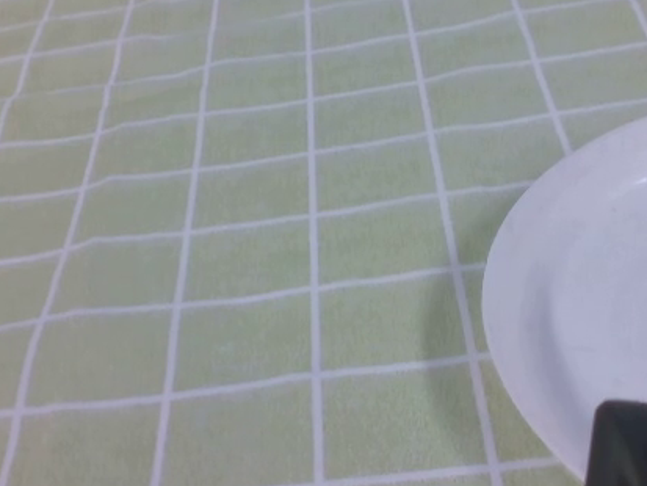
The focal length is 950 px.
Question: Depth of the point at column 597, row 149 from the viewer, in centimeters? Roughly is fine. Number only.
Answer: 32

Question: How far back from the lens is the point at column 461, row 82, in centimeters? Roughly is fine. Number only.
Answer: 40

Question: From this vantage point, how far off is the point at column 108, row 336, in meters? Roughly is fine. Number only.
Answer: 0.32

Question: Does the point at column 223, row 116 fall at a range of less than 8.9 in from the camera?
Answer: no

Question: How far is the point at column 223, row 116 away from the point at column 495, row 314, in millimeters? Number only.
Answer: 182

